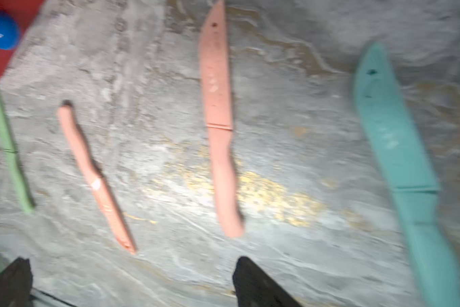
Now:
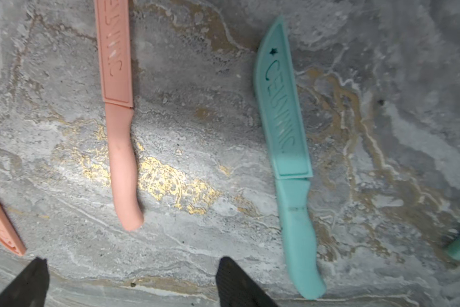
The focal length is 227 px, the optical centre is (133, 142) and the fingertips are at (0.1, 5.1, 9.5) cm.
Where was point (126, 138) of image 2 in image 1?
[226, 155]
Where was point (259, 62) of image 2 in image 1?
[358, 82]
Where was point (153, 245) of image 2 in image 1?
[254, 255]
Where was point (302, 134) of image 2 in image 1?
[418, 146]
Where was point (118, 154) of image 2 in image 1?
[219, 168]
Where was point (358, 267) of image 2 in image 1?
out of view
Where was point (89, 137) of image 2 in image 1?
[192, 155]
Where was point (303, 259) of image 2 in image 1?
[442, 284]
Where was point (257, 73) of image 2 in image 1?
[356, 92]
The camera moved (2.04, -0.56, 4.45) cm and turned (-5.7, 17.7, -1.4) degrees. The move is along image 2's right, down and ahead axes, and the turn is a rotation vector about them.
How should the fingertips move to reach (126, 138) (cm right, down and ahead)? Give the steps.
Same point in image 1: (226, 155)
Lens distortion: small
With the camera's turn undone = (226, 155) rotated by (5.7, -17.7, 1.4) degrees = (151, 133)
Shift in x = 151 − 126 = 25 px
Pixels from centre = 151 − 133 = 18 px
Depth = (focal length × move right − pixels from centre × move ahead) ÷ shift = (227 × 2.04 − 18 × 4.45) ÷ 25 = (463.08 − 80.1) ÷ 25 = 382.98 ÷ 25 = 15.3 cm
Right of the camera = (x − centre x) × depth ÷ focal length = (126 − 133) × 15.3 ÷ 227 = -0.5 cm
Down from the camera = (y − centre y) × depth ÷ focal length = (138 − 142) × 15.3 ÷ 227 = -0.3 cm
From the fingertips = (right, down, depth) − fingertips = (-0.5, -0.3, 15.3) − (0.1, 5.1, 9.5) = (-0.6, -5.4, 5.8) cm
If I closed now, would that point be between the fingertips? no
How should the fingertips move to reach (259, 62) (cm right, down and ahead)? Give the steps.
Same point in image 1: (358, 82)
Lens distortion: small
With the camera's turn undone = (358, 82) rotated by (5.7, -17.7, 1.4) degrees = (254, 76)
Shift in y = 76 − 62 = 14 px
Pixels from centre = 76 − 142 = -66 px
Depth = (focal length × move down − pixels from centre × move ahead) ÷ shift = (227 × (-0.56) − (-66) × 4.45) ÷ 14 = (-127.12 − (-293.7)) ÷ 14 = 166.58 ÷ 14 = 11.9 cm
Right of the camera ≈ 6.6 cm
Down from the camera ≈ -3.9 cm
From the fingertips = (right, down, depth) − fingertips = (6.6, -3.9, 11.9) − (0.1, 5.1, 9.5) = (6.5, -9.0, 2.4) cm
If I closed now, would that point be between the fingertips? no
